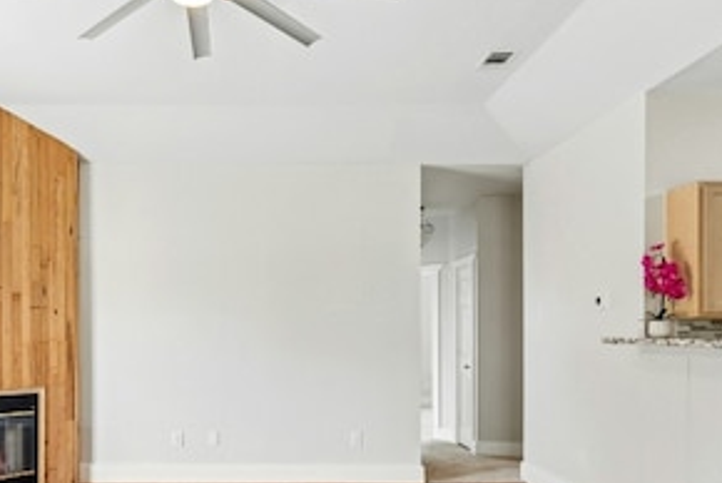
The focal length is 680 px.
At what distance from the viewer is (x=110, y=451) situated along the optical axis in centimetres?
536

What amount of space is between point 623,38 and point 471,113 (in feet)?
5.07

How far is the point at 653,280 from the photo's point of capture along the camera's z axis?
419 centimetres

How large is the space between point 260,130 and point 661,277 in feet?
9.72

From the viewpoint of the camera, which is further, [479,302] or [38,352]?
[479,302]

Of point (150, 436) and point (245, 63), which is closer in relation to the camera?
point (245, 63)

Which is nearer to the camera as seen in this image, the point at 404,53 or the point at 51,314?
the point at 404,53

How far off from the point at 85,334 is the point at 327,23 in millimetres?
3334

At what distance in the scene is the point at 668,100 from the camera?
14.6 feet

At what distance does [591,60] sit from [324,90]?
166cm

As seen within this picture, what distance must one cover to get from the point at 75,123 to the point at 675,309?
14.0ft

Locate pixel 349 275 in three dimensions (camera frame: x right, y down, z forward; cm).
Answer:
(-13, 31, 585)

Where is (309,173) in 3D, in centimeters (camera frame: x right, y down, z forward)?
(-47, -55, 591)

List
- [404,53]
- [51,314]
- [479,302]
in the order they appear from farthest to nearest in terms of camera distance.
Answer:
[479,302] → [51,314] → [404,53]

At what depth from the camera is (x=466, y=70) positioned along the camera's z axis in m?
4.64

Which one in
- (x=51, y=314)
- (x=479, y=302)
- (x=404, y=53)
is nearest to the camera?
(x=404, y=53)

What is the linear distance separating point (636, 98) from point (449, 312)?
4660 millimetres

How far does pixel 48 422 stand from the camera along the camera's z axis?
5044mm

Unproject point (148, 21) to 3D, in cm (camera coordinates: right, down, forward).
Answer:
(-117, -116, 375)

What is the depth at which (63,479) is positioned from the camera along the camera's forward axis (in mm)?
5052

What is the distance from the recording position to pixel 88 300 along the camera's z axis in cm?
556

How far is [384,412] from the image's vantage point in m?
5.70

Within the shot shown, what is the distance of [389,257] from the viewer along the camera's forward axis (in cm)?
590
